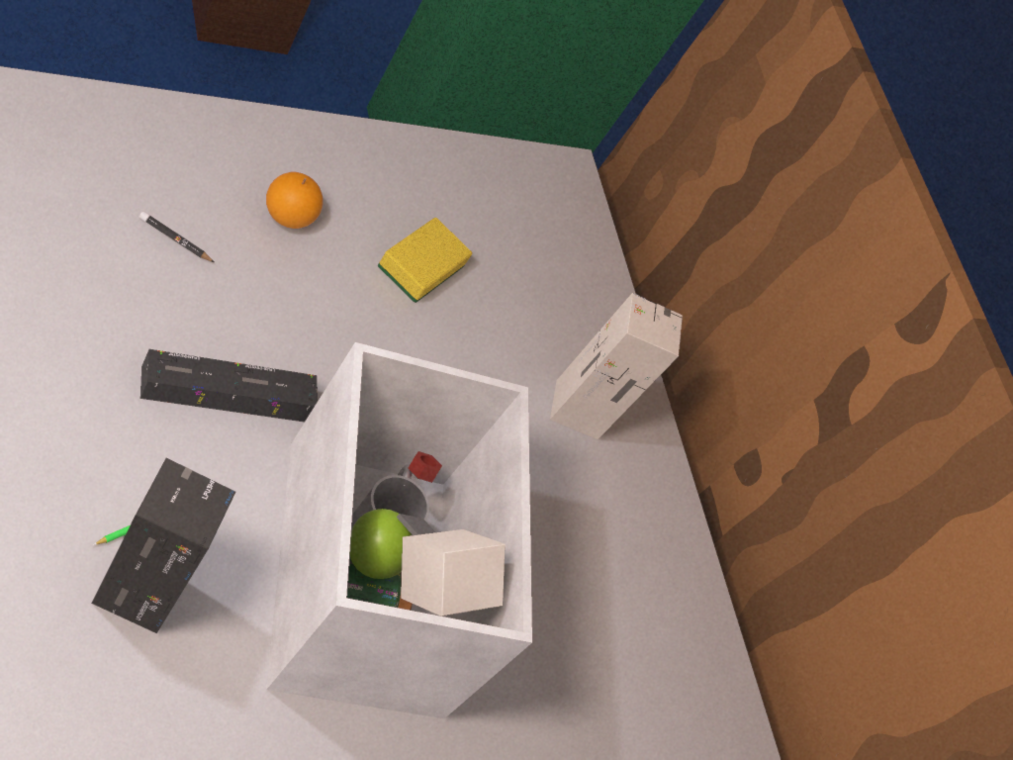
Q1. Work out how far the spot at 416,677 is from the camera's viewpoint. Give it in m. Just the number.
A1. 1.41

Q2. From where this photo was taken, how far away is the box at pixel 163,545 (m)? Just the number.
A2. 1.28

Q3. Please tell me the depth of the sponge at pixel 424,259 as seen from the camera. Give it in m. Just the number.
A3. 1.80

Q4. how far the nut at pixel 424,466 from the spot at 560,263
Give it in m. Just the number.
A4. 0.51

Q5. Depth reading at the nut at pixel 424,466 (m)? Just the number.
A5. 1.55

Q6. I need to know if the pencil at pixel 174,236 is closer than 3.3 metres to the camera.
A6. Yes.

